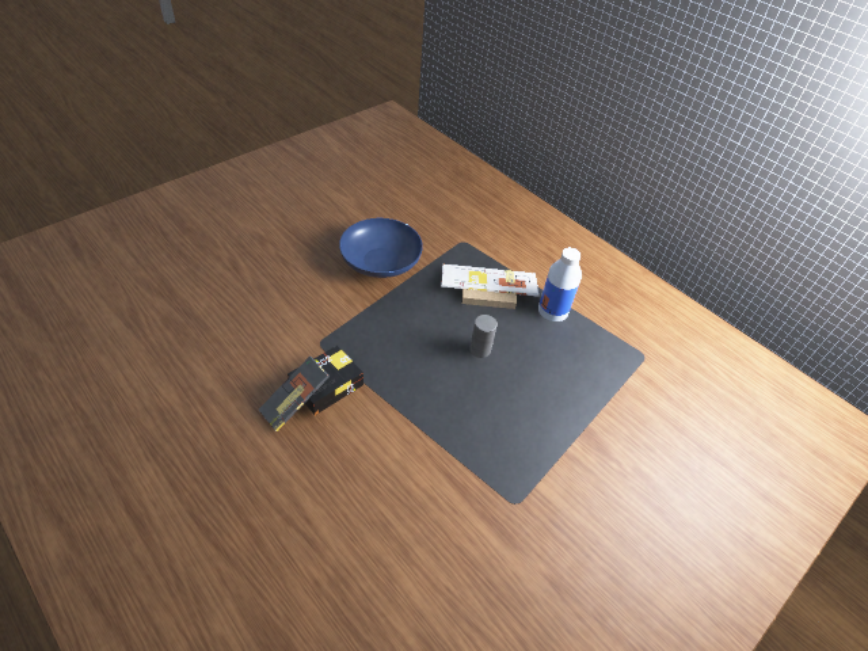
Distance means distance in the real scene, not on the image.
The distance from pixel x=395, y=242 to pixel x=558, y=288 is 0.34 meters.
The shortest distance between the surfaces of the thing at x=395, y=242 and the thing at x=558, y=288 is 0.23 meters.
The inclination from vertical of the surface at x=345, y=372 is 89 deg.
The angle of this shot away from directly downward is 42 deg.
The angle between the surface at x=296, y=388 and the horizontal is 30 deg.
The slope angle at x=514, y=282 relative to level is 14 deg.
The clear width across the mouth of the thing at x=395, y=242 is 0.15 meters.
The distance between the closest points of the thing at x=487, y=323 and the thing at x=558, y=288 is 0.13 meters.
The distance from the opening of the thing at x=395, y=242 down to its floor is 0.04 meters.
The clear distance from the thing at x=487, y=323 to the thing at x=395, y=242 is 0.18 meters.
